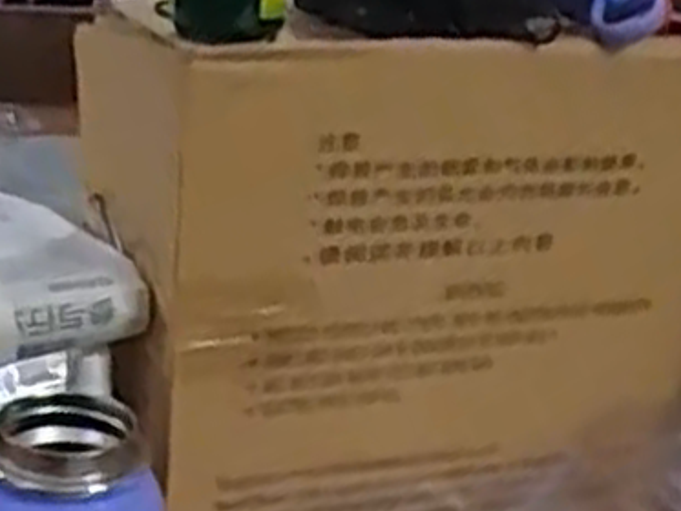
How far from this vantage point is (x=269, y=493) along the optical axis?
57.6 cm

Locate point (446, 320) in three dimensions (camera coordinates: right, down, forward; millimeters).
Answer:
(46, 29, 592)

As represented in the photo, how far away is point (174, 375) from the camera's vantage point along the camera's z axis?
21.51 inches

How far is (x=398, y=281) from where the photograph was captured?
573 mm

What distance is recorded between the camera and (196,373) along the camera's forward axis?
21.52 inches

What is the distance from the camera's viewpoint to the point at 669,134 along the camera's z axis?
1.970 feet

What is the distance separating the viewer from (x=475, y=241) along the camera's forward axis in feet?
1.910

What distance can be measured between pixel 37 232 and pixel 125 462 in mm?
164

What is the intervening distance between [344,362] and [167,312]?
0.080 m

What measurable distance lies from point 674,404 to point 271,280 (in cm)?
22.4

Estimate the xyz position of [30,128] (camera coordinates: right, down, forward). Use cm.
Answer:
(-32.4, -13.0, 142.4)

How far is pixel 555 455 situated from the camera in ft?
2.092

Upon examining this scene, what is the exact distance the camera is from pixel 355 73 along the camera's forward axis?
0.526 metres

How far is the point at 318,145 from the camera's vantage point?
1.725ft

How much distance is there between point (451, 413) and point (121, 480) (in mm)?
189

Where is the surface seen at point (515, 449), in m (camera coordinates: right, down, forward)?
(0.082, 0.092, 0.629)

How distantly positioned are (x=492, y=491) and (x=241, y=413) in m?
0.146

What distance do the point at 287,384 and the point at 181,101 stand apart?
4.98 inches
